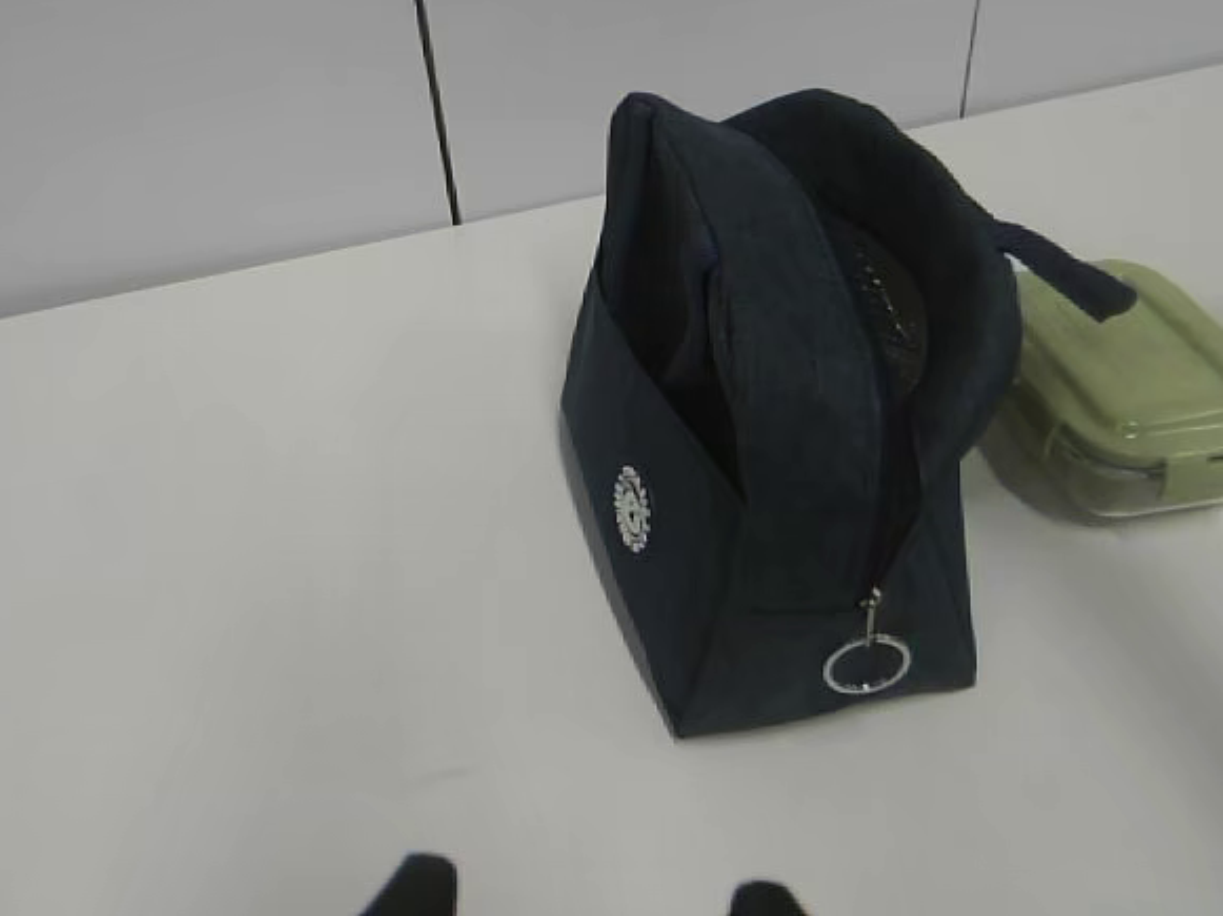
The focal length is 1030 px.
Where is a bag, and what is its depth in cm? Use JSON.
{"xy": [798, 335], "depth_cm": 28.9}
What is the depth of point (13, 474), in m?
0.496
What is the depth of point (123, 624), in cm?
42.7
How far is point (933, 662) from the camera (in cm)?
35.0
